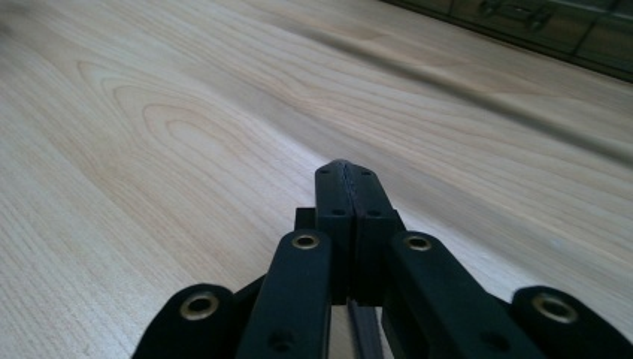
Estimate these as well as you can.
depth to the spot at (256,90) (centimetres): 18.1
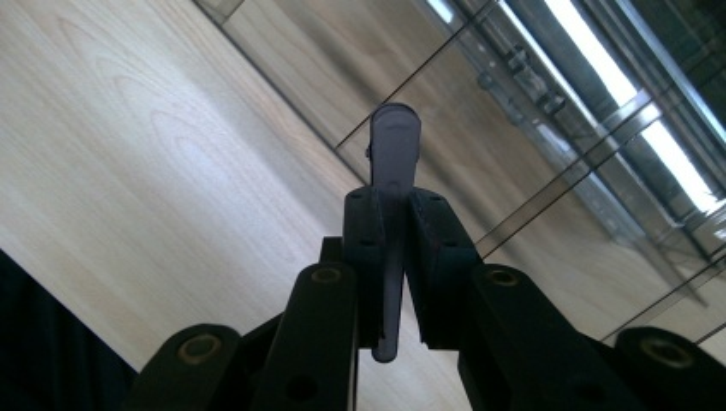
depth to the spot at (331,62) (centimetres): 21.9
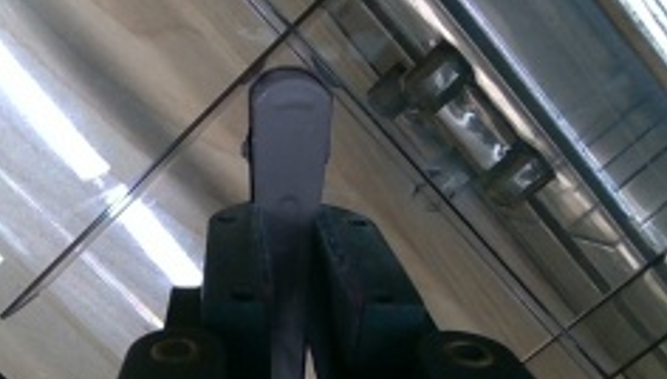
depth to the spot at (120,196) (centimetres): 17.2
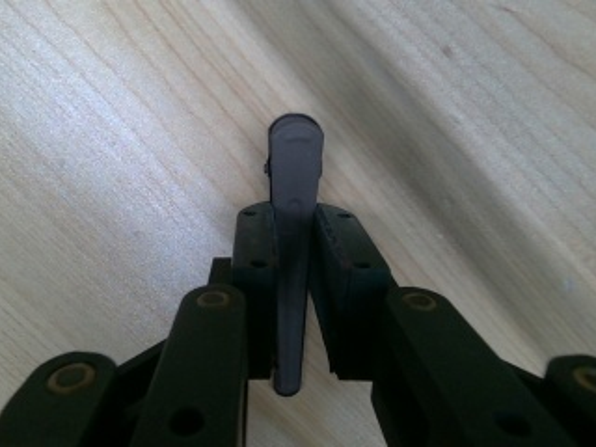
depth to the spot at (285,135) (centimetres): 9.2
